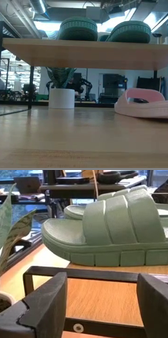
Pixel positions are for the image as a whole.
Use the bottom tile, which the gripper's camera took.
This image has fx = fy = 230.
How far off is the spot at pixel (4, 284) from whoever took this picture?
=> 0.497 m
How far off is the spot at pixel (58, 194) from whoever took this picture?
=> 1.183 m
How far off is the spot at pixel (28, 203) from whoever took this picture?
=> 2.115 m
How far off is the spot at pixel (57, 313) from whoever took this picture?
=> 0.082 m
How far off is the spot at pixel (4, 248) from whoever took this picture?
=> 0.239 m
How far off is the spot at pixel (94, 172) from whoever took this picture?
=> 1.158 m
